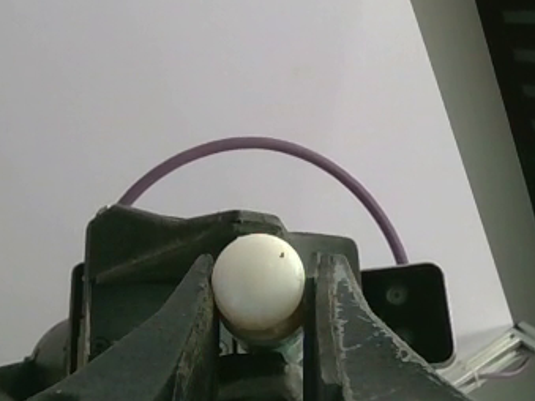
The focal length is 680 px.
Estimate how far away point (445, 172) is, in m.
0.926
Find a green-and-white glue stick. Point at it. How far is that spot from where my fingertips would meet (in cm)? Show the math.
Where the fingertips would meet: pixel (276, 259), depth ~ 14.8 cm
Green-and-white glue stick: pixel (258, 284), depth ~ 12.0 cm
Ahead = object depth - fingertip depth = 12.0 - 14.8 = -2.8 cm
Right of the fingertips ~ -0.2 cm
Down from the fingertips ~ 0.0 cm
Distance = sqrt(ahead**2 + right**2 + down**2) = sqrt((-2.8)**2 + (-0.2)**2 + 0.0**2) = 2.8 cm
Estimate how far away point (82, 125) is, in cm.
75.0
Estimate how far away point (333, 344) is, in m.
0.090
